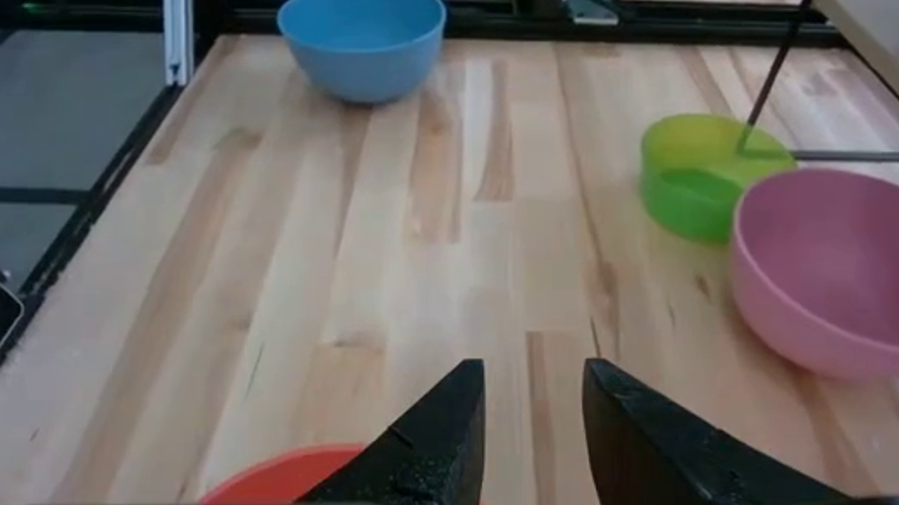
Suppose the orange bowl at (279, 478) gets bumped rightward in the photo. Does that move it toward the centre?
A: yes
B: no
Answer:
A
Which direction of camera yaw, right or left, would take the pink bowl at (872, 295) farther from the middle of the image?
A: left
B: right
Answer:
A
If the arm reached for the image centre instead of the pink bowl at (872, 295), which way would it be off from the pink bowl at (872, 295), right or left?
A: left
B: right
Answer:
A
